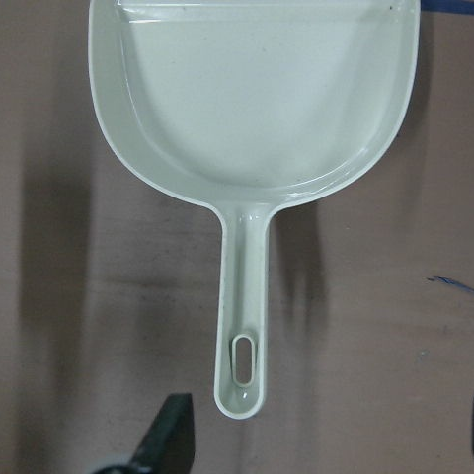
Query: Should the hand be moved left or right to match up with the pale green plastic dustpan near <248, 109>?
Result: Left.
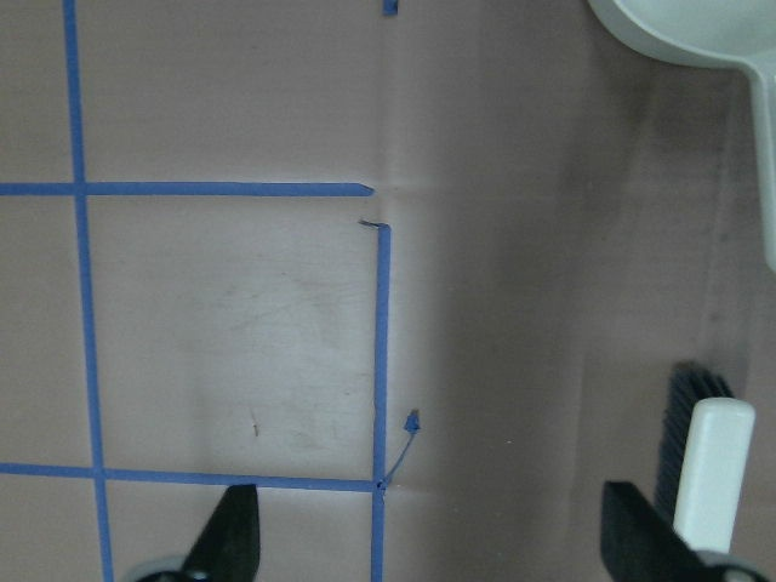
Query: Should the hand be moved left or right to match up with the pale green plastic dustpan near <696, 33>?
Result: Right.
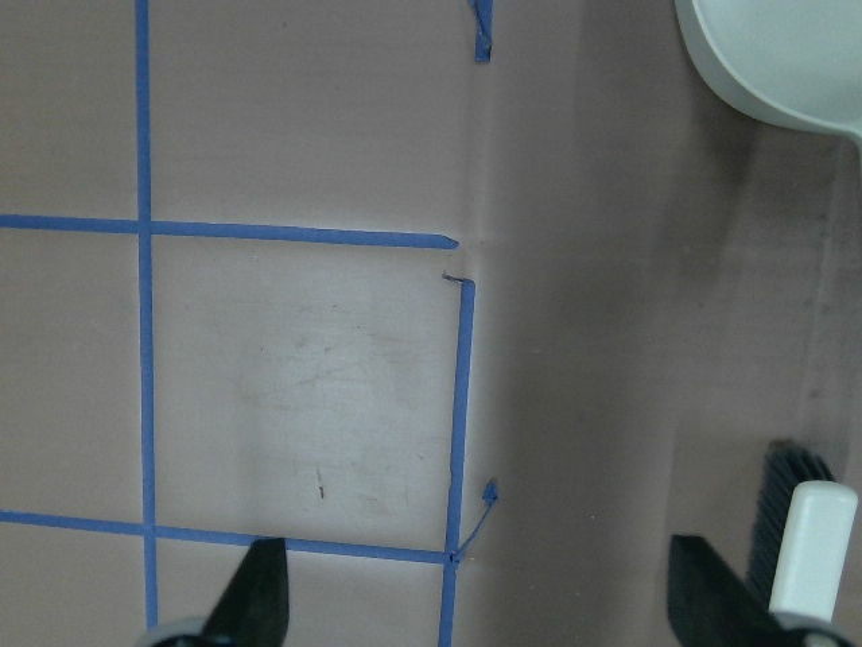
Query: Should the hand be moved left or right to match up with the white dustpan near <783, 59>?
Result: Right.
